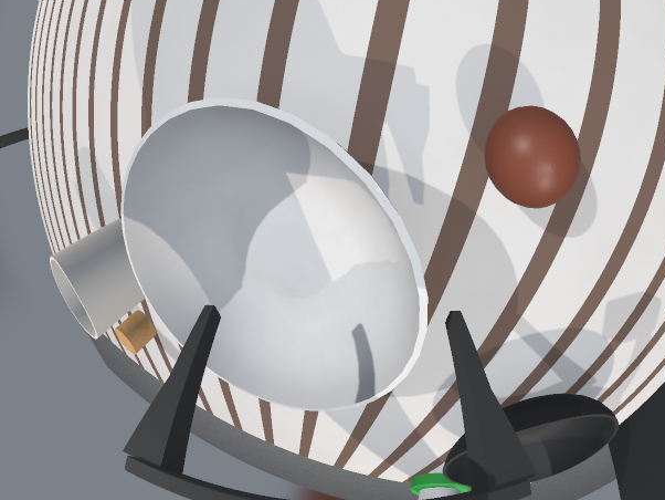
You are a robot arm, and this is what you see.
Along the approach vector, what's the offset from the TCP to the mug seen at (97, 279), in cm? 3.4 cm
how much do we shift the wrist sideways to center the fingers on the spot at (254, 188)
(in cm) 4.8 cm to the left
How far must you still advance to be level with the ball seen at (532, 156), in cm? 1.5 cm
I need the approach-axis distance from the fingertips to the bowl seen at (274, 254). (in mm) 60 mm
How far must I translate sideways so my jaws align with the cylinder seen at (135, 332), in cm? 25.5 cm to the left
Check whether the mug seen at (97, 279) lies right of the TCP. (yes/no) no
